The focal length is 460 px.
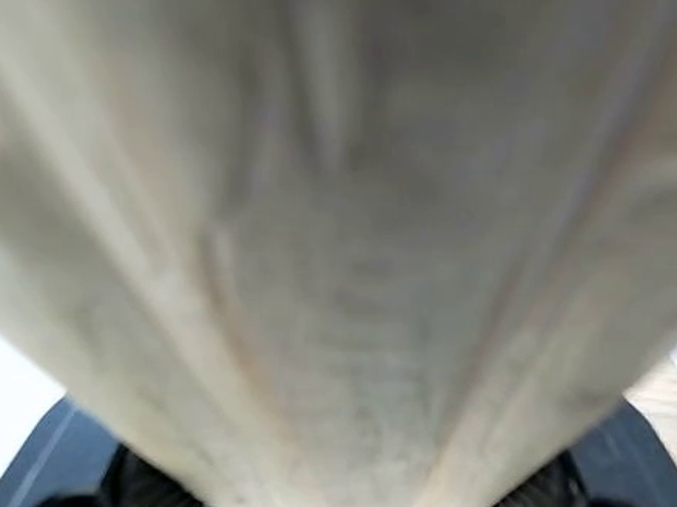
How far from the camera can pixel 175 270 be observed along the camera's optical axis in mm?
39

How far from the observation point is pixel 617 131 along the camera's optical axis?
0.033m

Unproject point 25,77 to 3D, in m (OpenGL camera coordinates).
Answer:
(-0.022, 0.012, -0.033)

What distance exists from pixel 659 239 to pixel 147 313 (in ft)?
0.145

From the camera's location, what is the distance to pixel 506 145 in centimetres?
3.3

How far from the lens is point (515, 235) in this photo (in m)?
0.036

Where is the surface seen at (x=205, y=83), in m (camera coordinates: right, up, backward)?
(-0.009, 0.011, -0.032)

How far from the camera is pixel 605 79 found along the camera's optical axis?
31 mm

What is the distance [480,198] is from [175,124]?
0.074ft

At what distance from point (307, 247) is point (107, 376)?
27mm

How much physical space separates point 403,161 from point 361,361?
20mm

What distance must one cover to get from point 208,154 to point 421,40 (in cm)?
1.7

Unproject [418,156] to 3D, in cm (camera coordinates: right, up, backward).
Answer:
(0.6, 0.7, -3.3)

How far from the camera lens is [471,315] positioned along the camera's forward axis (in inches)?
1.60

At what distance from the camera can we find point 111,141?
3.5 centimetres

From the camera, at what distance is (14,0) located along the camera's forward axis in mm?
31

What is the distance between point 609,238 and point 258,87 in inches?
1.18

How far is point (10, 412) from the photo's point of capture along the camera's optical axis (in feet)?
0.753
